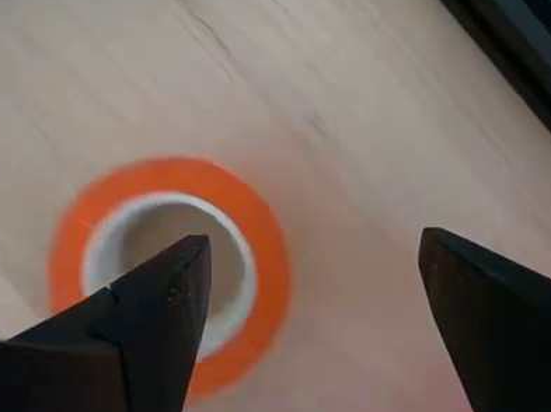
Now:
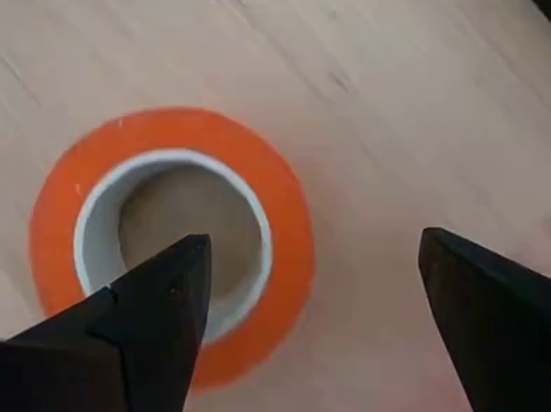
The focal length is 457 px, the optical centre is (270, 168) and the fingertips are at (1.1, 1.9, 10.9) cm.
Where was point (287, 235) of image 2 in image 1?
[268, 266]
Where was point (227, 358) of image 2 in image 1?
[215, 371]
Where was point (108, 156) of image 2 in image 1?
[114, 198]
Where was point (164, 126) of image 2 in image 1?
[163, 172]
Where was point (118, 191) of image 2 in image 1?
[122, 228]
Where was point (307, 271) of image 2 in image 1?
[287, 295]
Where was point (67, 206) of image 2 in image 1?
[79, 242]
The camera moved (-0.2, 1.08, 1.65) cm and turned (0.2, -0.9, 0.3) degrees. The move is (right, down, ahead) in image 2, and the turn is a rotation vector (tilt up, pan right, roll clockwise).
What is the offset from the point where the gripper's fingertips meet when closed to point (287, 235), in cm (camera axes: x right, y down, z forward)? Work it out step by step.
Match in image 1: (268, 266)
Lens distortion: small
Corrected for the turn = (268, 266) rotated by (-0.2, 0.9, -0.3) degrees = (276, 268)
Disparity in y = 268 - 235 = 33 px
Pixels from centre = 268 - 168 = 100 px
Depth = (focal length · move down - pixels from centre · move ahead) / disparity = (457 · 1.08 - 100 · 1.65) / 33 = (493.56 - 165) / 33 = 328.56 / 33 = 10.0 cm
Right of the camera = (x - centre x) · depth / focal length = (287 - 270) · 10.0 / 457 = 0.4 cm
Down from the camera = (y - centre y) · depth / focal length = (235 - 168) · 10.0 / 457 = 1.5 cm
From the fingertips = (right, down, depth) - fingertips = (0.4, 1.5, 10.0) - (1.1, 1.9, 10.9) = (-0.7, -0.4, -0.9) cm
Between the fingers? yes
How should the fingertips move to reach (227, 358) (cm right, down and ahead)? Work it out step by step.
Match in image 1: (215, 371)
Lens distortion: small
Corrected for the turn = (215, 371) rotated by (-0.2, 0.9, -0.3) degrees = (223, 373)
Disparity in y = 373 - 358 = 15 px
Pixels from centre = 373 - 168 = 205 px
Depth = (focal length · move down - pixels from centre · move ahead) / disparity = (457 · 1.08 - 205 · 1.65) / 15 = (493.56 - 338.25) / 15 = 155.31 / 15 = 10.4 cm
Right of the camera = (x - centre x) · depth / focal length = (227 - 270) · 10.4 / 457 = -1.0 cm
Down from the camera = (y - centre y) · depth / focal length = (358 - 168) · 10.4 / 457 = 4.3 cm
From the fingertips = (right, down, depth) - fingertips = (-1.0, 4.3, 10.4) - (1.1, 1.9, 10.9) = (-2.1, 2.4, -0.5) cm
Between the fingers? no
